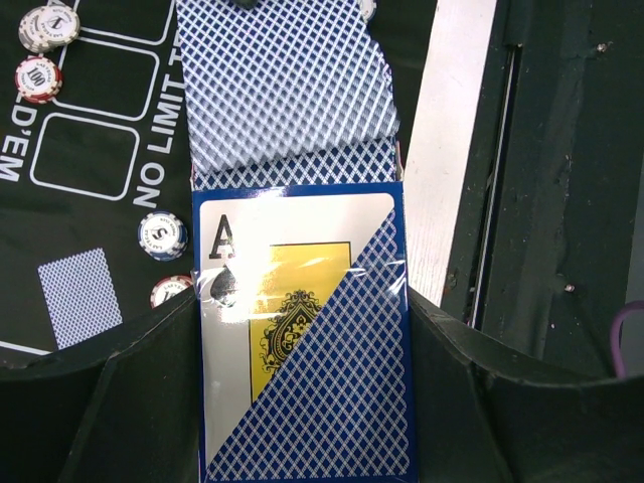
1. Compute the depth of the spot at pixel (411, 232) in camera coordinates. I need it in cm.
37.6cm
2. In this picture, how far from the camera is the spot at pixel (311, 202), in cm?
11.9cm
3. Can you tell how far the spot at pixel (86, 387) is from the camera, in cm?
6.7cm
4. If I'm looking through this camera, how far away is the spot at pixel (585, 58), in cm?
38.9cm
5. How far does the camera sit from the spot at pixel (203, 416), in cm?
11.4cm
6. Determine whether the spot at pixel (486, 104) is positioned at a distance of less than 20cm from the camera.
No
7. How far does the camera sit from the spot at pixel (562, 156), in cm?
38.2cm
